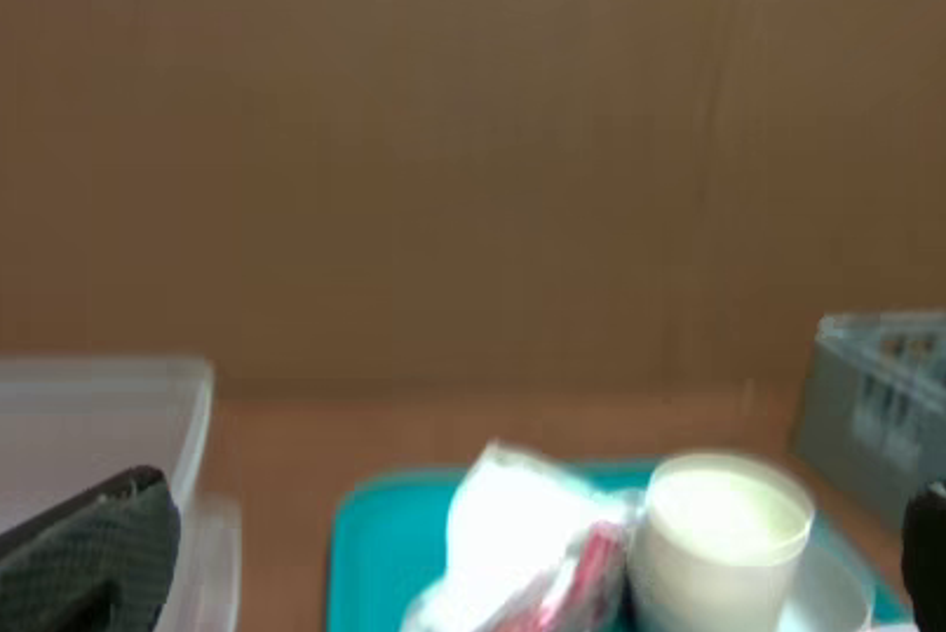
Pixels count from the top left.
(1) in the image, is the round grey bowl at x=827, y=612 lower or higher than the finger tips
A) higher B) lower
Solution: B
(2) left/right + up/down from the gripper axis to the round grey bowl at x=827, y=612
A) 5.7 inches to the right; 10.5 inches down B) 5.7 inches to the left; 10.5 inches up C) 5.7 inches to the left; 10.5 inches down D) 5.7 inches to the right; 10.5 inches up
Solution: A
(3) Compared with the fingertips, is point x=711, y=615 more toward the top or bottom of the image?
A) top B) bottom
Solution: B
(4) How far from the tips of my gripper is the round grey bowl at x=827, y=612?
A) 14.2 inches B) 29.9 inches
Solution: A
